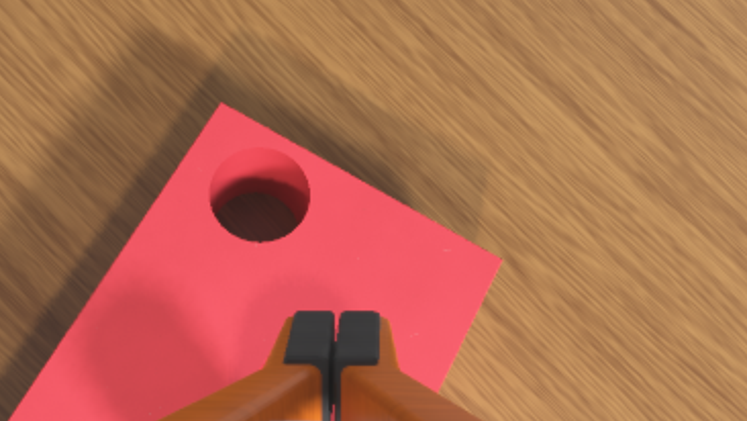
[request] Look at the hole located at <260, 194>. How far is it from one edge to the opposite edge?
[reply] 38 millimeters
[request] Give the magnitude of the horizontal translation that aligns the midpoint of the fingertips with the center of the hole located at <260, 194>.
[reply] 80 millimeters
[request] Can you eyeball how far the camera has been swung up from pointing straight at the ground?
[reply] 19 degrees
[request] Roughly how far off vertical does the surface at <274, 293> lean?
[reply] 90 degrees
